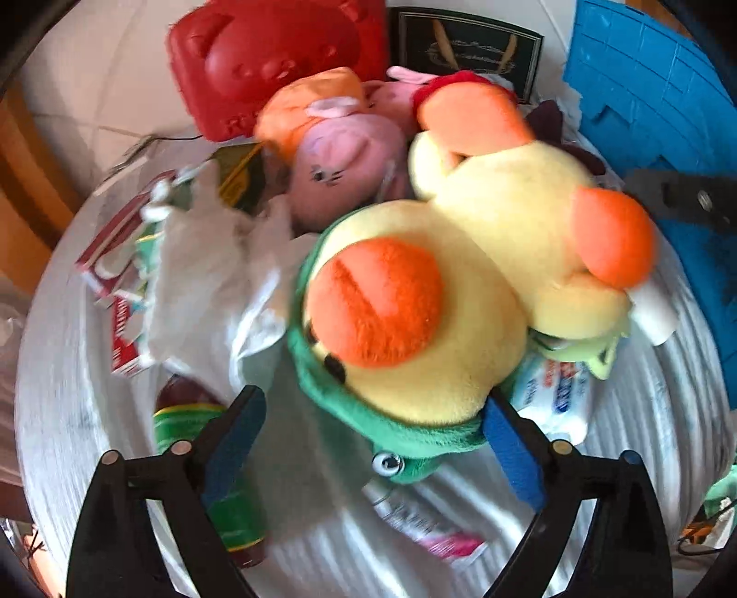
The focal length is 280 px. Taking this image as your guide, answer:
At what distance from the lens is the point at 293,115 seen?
199 mm

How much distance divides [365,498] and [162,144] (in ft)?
2.04

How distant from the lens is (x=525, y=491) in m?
0.06

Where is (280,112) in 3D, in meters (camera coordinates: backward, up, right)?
(-0.204, 0.180, -0.079)

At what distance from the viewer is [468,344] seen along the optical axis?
0.318 ft

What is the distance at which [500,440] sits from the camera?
8.3 cm

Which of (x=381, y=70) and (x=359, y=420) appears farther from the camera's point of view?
(x=381, y=70)

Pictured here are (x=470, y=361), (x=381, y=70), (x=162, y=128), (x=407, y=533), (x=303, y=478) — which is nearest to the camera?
(x=470, y=361)

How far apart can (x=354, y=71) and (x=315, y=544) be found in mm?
421

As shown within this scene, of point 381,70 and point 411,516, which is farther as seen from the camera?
point 381,70

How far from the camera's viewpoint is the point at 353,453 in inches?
5.84

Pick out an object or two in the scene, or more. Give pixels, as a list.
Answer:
- yellow duck toy [461,295]

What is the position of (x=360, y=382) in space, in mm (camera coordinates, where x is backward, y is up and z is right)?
(-101, -27, -3)

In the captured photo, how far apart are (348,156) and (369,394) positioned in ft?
0.53

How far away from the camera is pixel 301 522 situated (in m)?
0.13

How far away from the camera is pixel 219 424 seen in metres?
0.08

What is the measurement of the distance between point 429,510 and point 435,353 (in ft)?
0.34

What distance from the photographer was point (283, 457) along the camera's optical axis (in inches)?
5.84
